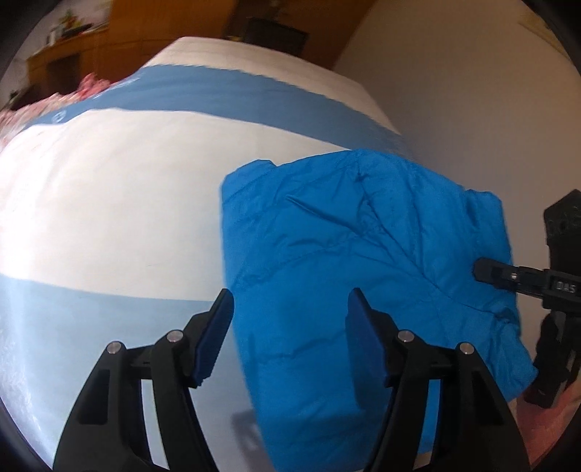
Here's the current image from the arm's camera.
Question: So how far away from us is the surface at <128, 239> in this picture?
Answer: 205 mm

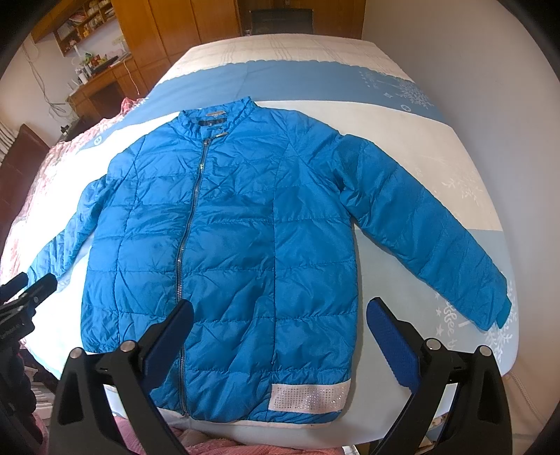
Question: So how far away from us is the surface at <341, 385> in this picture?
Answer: 193 mm

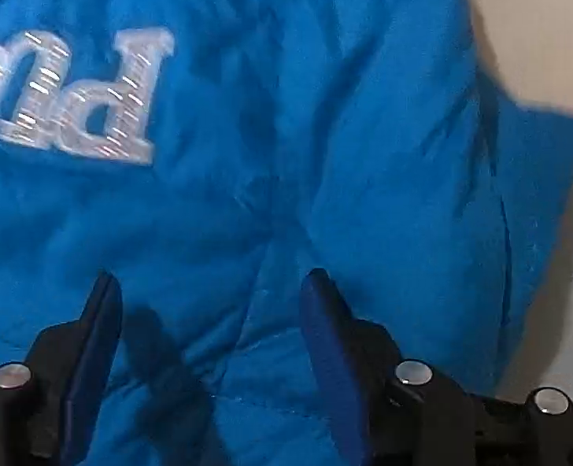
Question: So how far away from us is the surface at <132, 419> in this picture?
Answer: 132 mm

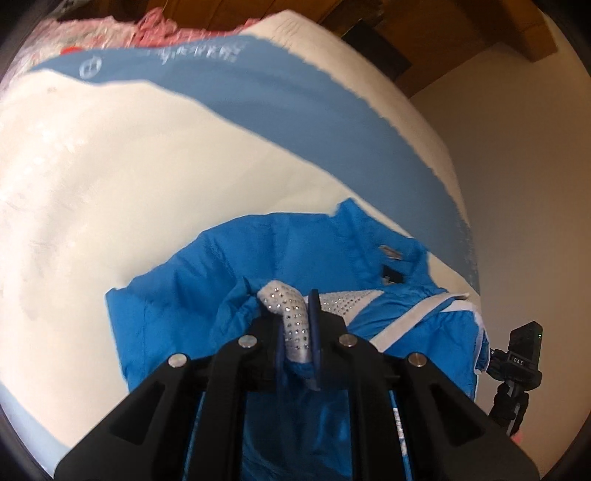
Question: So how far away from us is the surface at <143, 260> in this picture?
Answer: 121 mm

